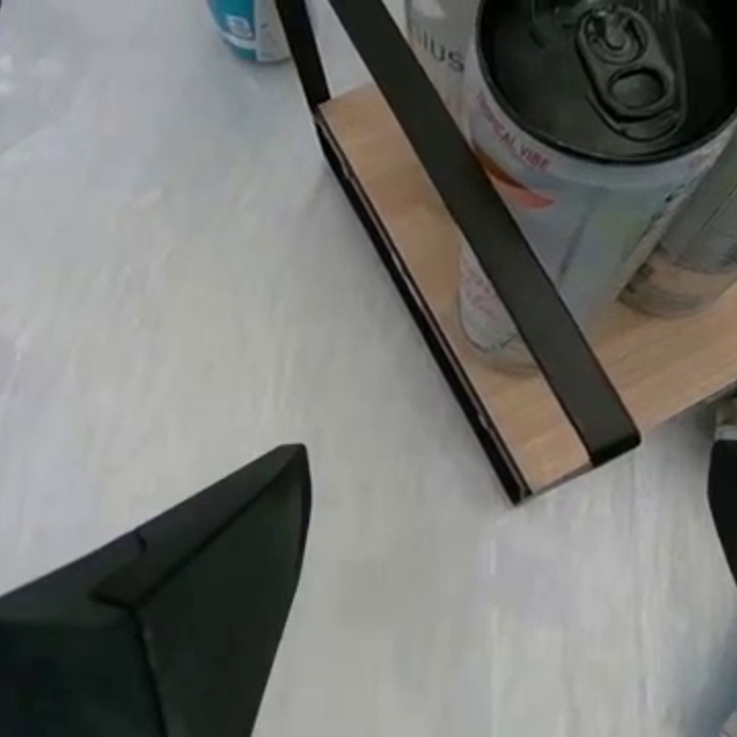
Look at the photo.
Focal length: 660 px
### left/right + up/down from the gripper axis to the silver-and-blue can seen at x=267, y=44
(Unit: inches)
4.1 to the left, 3.7 up

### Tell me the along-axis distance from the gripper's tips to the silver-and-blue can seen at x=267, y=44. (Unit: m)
0.276

